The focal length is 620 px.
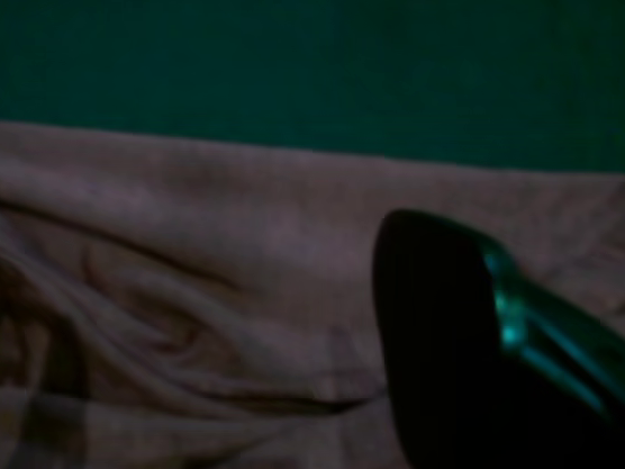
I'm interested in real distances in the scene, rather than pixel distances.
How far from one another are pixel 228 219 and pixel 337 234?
1.32 inches

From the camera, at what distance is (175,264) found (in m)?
0.191

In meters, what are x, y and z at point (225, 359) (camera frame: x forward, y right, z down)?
(0.187, -0.027, 0.038)

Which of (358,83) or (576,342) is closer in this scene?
(576,342)

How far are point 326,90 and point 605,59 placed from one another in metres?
0.081

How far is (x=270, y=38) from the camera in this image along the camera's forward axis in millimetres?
208

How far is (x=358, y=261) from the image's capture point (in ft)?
0.639

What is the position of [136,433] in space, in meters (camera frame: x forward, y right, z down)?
(0.178, -0.053, 0.061)

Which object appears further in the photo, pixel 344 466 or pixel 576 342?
pixel 344 466

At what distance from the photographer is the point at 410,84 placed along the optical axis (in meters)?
0.208

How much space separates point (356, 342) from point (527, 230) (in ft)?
0.195

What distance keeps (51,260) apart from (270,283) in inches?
2.79

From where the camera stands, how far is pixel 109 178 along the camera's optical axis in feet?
0.633

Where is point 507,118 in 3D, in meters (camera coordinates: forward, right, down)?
(0.208, 0.056, -0.034)

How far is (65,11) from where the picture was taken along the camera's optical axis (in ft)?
0.674

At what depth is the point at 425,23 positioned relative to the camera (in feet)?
0.694

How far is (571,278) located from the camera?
0.643 feet

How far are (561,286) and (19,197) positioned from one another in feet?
0.543

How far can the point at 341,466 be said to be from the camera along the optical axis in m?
0.182

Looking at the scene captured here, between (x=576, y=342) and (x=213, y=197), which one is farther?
(x=213, y=197)

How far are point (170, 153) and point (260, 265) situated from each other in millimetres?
46
